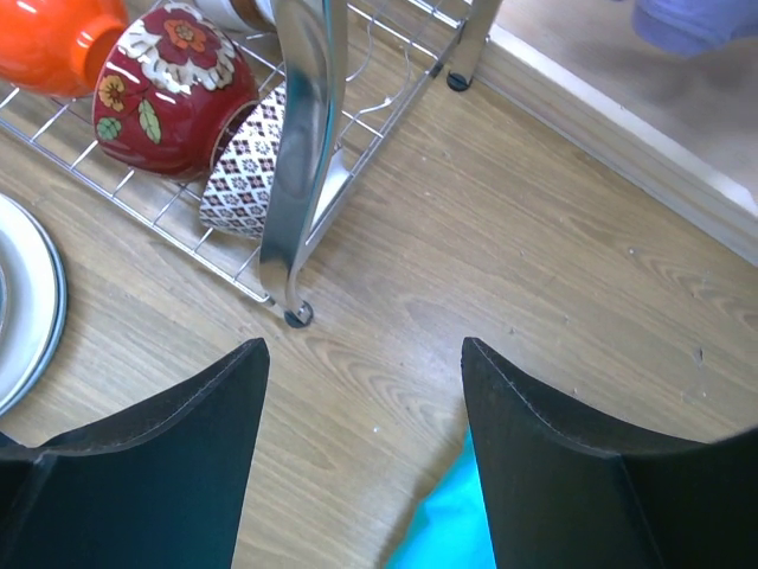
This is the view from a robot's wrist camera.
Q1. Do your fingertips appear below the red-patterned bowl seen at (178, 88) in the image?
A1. Yes.

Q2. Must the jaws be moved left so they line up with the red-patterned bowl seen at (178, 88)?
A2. yes

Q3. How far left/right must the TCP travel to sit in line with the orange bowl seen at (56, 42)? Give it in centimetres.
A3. Maybe 20.5 cm to the left.

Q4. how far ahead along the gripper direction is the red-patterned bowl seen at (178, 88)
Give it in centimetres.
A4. 17.9 cm more.

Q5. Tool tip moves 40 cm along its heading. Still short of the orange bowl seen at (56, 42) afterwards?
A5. no

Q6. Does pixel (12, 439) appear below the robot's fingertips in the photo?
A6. Yes.

